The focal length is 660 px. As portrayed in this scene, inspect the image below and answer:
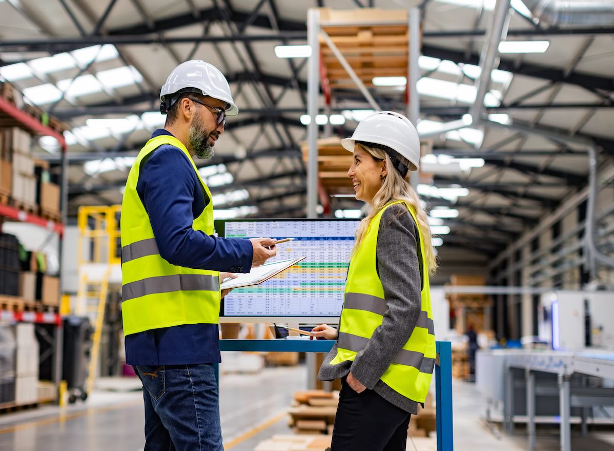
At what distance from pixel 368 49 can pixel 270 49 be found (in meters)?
10.0

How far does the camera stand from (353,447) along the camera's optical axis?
226cm

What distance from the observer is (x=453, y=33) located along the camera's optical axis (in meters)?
12.9

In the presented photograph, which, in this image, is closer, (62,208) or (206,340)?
(206,340)

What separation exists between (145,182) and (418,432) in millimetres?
4705

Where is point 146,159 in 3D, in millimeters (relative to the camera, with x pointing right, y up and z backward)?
(-578, 236, -2380)

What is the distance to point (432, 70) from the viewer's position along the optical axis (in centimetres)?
1575

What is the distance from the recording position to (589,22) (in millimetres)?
9622

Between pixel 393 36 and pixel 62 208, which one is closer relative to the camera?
pixel 393 36

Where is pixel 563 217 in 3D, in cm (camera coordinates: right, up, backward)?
(990, 31, -2588)

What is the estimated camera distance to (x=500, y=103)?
16.6m

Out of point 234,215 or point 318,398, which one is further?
point 234,215

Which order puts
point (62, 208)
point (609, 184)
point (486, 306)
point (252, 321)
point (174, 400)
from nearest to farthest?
point (174, 400)
point (252, 321)
point (62, 208)
point (609, 184)
point (486, 306)

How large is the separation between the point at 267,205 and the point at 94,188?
9583 mm

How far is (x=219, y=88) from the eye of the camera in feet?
8.58

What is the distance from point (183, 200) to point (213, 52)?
1574cm

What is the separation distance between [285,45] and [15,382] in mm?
7988

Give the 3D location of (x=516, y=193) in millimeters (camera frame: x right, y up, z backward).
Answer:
(8184, 1258, -26129)

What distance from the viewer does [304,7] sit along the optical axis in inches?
573

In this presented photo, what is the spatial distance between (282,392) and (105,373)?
21.6 feet

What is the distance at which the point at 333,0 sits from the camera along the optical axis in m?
13.7

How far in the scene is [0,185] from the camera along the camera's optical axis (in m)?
8.75

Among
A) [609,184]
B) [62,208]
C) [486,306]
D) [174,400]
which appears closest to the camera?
[174,400]
